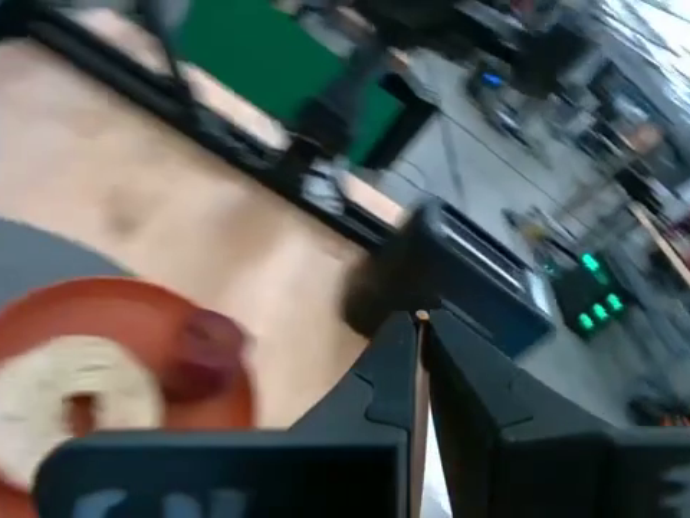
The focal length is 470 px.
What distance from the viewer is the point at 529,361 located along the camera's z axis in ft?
8.02

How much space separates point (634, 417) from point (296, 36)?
278.6 centimetres

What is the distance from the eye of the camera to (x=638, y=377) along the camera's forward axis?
288.0 cm

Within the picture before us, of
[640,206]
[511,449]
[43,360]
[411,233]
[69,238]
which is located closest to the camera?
[511,449]

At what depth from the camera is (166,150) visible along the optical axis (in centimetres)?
58.6

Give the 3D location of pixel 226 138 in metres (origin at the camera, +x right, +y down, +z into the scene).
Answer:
(-0.157, -0.160, 0.629)

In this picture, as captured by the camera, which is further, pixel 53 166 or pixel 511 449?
pixel 53 166

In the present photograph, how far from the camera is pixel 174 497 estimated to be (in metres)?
0.04

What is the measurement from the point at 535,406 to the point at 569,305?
3.32 metres

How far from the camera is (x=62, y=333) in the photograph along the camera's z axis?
0.35 meters

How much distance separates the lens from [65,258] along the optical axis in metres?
0.41

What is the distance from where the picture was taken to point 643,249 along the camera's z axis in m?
3.10

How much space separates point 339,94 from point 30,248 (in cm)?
37.6

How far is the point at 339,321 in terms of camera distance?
569mm

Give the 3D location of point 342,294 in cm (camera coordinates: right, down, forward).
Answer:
(-0.2, 4.5, 60.7)

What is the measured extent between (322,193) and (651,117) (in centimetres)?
418.0

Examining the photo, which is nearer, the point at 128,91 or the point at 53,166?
the point at 53,166
